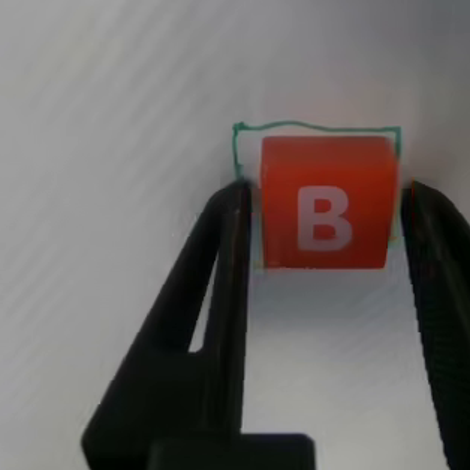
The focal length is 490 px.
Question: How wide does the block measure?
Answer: ~1.2 inches.

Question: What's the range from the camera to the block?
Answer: ~4.2 inches.

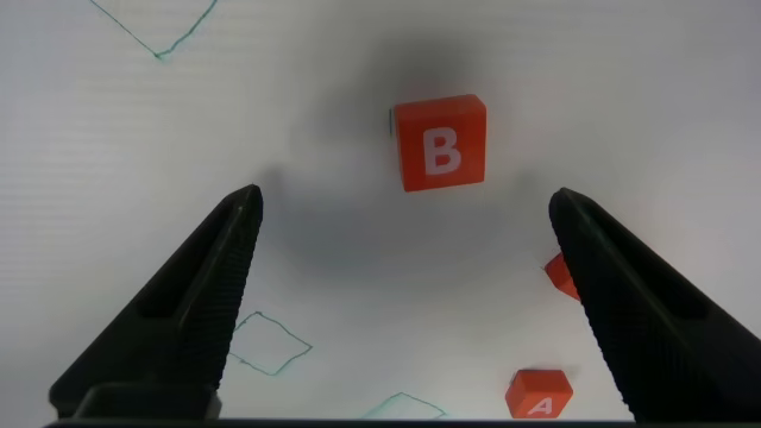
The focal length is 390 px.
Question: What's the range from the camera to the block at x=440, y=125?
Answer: ~5.0 inches.

